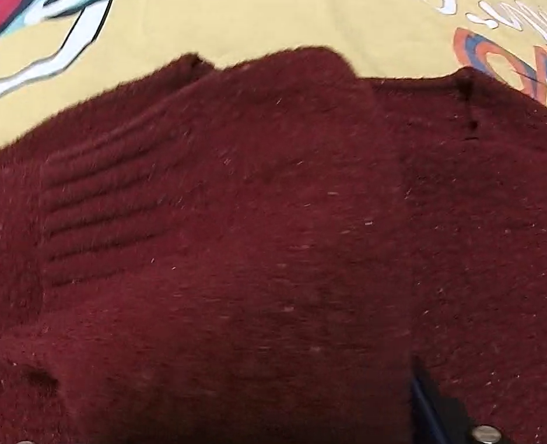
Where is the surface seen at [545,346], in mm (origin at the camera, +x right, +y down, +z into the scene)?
(123, 53, 120)

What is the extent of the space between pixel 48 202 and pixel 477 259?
0.594 ft

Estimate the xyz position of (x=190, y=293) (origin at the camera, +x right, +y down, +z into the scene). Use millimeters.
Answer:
(-19, 16, 79)

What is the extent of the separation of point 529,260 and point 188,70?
0.641 ft

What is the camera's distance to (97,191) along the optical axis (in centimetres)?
11.7

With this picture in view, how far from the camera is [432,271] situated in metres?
0.14

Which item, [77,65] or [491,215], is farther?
[77,65]

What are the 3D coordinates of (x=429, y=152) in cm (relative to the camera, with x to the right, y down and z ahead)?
(7.4, -3.5, 15.8)

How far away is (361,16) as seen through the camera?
242mm

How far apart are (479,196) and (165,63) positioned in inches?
7.95

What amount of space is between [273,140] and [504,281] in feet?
0.38

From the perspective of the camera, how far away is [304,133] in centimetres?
10.1

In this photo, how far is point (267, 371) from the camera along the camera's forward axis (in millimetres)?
68

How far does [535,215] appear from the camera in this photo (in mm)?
148

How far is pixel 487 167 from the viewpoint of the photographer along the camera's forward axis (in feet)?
0.51

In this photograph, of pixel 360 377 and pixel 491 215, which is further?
pixel 491 215

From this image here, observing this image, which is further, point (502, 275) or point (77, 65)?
point (77, 65)

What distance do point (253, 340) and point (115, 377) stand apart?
3.2 centimetres

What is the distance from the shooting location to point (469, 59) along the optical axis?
223 millimetres

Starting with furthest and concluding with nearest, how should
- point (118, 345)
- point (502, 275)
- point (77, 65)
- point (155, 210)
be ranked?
point (77, 65) > point (502, 275) > point (155, 210) > point (118, 345)

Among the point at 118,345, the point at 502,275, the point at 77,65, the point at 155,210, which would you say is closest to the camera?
the point at 118,345

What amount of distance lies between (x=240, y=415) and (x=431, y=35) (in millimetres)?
284

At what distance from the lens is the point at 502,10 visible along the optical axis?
287mm
